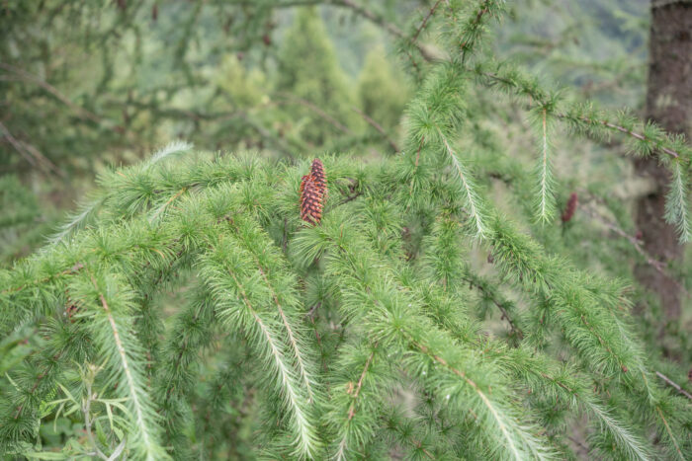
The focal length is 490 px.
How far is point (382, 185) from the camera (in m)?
0.562
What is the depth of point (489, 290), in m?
0.583
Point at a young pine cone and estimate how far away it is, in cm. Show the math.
Location: (313, 193)
Opposite edges: (310, 223), (317, 159)
Apparent size = √((317 - 310)² + (223 - 159)²) = 64 px
Actual size ≈ 6.4 cm
Distance = focal length × actual size / apparent size = 490 × 6.4 / 64 = 49.0 cm
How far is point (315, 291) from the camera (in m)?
0.535
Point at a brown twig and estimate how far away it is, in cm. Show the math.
Location: (634, 244)
Opposite edges: (584, 204), (689, 293)
Apparent size = √((689 - 584)² + (293 - 204)²) = 138 px
Actual size ≈ 23.8 cm
Distance = focal length × actual size / apparent size = 490 × 23.8 / 138 = 84.5 cm
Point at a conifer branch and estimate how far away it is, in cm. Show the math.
Location: (468, 190)
Opposite edges: (438, 127), (484, 234)
Apparent size = √((484 - 438)² + (234 - 127)²) = 116 px
Actual size ≈ 12.2 cm
Distance = focal length × actual size / apparent size = 490 × 12.2 / 116 = 51.5 cm
